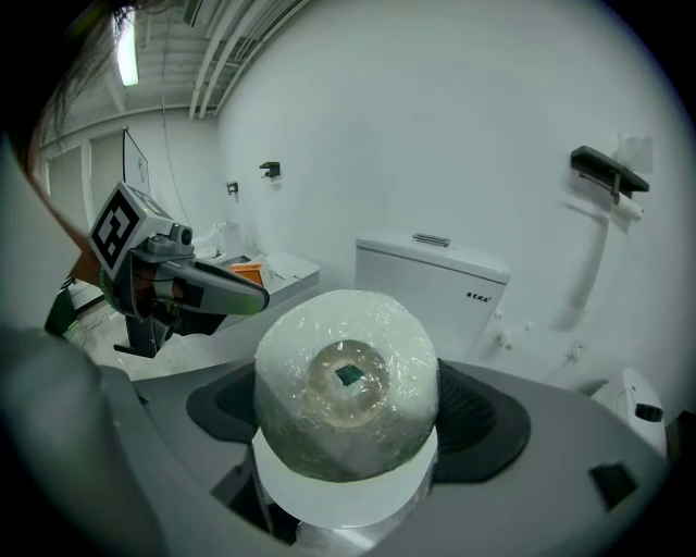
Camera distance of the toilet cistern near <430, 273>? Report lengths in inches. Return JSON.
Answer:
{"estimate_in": 12.8}
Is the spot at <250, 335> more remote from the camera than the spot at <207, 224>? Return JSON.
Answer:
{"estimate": false}
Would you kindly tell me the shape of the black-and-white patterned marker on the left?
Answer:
The marker is square.
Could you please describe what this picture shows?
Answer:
A gripper holds a round, plastic-wrapped white roll in a white-walled bathroom, with a toilet cistern behind it and a paper holder on the wall to the right.
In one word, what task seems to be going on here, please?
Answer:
Restocking
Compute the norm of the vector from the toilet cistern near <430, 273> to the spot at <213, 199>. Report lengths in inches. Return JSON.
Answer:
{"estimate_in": 133.4}
